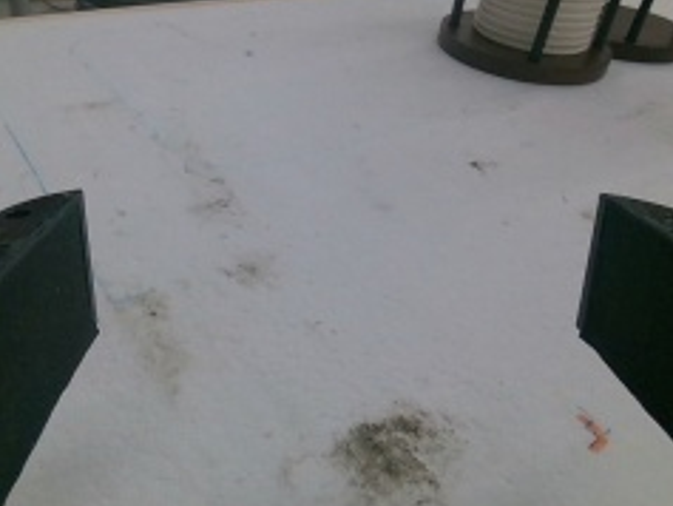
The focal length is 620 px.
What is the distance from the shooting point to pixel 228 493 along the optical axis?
137mm

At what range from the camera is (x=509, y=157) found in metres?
0.286

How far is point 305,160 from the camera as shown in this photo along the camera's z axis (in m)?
0.258

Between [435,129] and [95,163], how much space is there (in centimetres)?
15.9

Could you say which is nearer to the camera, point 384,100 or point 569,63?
point 384,100

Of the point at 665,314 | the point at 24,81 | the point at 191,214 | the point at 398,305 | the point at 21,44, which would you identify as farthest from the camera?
the point at 21,44

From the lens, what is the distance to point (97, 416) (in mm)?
146

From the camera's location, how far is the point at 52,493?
13.0cm

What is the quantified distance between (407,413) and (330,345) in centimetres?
2.9

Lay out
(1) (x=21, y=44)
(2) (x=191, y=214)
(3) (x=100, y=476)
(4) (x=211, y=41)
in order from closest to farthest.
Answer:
(3) (x=100, y=476) < (2) (x=191, y=214) < (1) (x=21, y=44) < (4) (x=211, y=41)

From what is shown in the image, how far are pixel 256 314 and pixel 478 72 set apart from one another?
250mm

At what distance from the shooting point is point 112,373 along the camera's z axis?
0.514 ft

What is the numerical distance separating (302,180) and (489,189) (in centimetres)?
7.8

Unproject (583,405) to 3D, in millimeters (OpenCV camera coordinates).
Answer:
(66, 40, 174)

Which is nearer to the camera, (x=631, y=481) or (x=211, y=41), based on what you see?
(x=631, y=481)

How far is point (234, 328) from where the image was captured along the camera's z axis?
0.176 metres

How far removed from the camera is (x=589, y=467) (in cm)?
15.8

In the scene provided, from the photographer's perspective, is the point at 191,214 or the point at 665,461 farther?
the point at 191,214

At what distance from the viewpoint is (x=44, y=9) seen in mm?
1524

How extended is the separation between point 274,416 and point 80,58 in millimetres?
249

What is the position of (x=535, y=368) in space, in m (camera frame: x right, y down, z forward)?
(0.056, 0.032, 0.182)

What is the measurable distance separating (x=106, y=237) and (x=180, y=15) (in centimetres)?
24.6

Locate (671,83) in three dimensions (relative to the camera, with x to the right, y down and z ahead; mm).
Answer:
(207, -106, 396)
